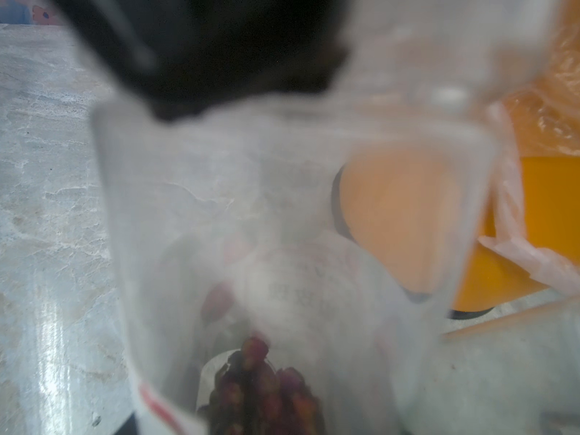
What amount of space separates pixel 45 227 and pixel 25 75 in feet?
0.858

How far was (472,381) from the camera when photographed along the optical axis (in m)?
0.263

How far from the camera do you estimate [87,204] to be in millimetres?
240

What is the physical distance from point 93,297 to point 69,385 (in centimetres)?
6.2

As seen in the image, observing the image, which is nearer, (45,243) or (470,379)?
(45,243)

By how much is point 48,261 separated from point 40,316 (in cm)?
4.7

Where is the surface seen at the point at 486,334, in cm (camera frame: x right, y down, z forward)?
(21.9, 12.3, 29.8)

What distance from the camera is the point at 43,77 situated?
319 mm

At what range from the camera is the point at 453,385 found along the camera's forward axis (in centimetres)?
25.4

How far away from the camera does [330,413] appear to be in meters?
0.169

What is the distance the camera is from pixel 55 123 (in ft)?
0.927

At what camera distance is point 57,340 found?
17.6 cm

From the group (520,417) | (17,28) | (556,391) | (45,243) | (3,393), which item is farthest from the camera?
(17,28)

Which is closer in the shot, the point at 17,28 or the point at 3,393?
the point at 3,393

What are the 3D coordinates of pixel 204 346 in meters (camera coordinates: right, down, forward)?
(-0.055, 0.077, 0.152)

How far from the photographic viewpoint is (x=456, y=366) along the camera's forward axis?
26.6 cm

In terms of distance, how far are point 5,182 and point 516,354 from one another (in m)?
0.578

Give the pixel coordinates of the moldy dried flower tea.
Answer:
[260,380]
